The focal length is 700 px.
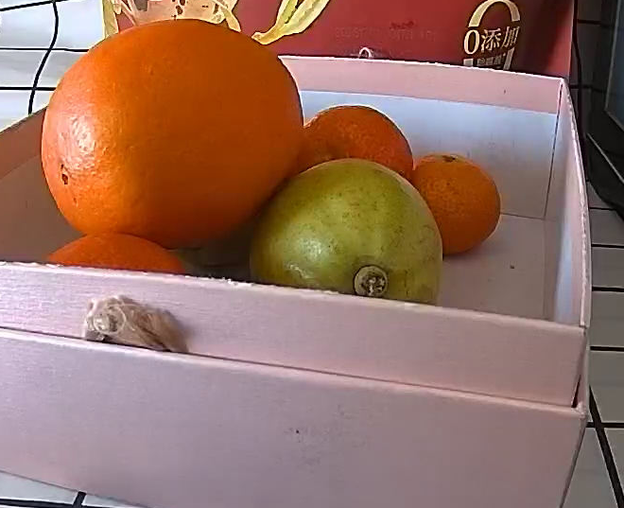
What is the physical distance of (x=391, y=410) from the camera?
0.13m

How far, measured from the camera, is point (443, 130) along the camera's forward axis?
29.5 centimetres

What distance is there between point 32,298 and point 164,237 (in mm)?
45

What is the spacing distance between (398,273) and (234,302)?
2.47 inches

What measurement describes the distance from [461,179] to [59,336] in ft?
0.55

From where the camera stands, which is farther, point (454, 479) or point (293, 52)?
point (293, 52)

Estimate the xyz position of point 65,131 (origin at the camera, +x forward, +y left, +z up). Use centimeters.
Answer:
(17.8, 6.5, 3.5)

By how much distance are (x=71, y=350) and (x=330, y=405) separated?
0.193ft

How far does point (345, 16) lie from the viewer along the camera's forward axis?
0.987 feet

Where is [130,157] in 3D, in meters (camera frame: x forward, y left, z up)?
(0.172, 0.045, 0.025)

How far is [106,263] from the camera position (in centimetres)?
16.5

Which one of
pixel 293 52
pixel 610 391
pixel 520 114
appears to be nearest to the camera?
pixel 610 391

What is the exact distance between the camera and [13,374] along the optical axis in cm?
15.8

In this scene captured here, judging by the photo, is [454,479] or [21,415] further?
[21,415]

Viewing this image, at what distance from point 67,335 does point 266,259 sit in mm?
63

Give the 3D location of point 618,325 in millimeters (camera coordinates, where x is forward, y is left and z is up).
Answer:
(232, -108, -23)

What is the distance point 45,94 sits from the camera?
411 mm

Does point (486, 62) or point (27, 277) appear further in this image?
point (486, 62)

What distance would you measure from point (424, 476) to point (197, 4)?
261 mm

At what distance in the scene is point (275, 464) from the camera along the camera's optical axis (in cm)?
14.5

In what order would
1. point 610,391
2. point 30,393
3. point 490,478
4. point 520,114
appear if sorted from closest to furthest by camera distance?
point 490,478 < point 30,393 < point 610,391 < point 520,114

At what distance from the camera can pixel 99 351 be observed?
0.14 m

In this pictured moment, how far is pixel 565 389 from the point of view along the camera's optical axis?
118mm
